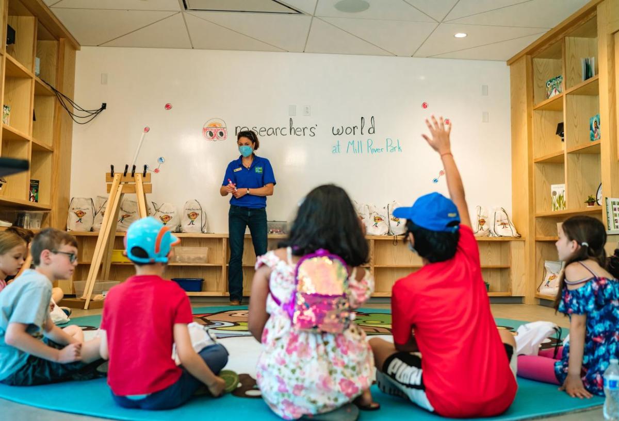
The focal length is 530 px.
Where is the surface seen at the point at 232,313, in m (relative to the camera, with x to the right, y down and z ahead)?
(-0.62, 0.84, 4.34)

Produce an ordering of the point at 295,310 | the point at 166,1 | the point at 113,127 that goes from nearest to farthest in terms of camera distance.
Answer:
the point at 295,310 < the point at 166,1 < the point at 113,127

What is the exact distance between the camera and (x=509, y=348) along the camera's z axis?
1867 millimetres

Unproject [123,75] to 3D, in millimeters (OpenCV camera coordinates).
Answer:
(-1921, -1396, 5496)

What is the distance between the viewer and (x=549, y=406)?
1.85 meters

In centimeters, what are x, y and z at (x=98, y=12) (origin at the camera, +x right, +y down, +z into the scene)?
(-185, -174, 467)

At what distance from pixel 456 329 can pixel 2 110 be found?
3.75 m

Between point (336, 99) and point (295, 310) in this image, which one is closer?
point (295, 310)

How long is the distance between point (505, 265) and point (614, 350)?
3.71 m

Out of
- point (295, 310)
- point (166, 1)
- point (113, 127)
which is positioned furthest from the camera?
point (113, 127)

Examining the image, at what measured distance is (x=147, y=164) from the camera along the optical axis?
17.9 ft

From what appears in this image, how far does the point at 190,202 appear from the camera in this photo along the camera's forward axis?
17.6 feet

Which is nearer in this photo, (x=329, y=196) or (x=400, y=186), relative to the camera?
(x=329, y=196)

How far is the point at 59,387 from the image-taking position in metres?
2.02

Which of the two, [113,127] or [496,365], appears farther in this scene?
[113,127]

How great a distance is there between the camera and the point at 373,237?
5324 millimetres

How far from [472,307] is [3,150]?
4.36m

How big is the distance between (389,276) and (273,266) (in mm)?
4149

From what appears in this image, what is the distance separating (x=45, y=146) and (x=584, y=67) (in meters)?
4.89

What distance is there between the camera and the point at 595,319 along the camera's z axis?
1923 mm

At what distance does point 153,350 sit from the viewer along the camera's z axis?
63.5 inches

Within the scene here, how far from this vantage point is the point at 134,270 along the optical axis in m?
5.27

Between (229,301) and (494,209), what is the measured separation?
2.89m
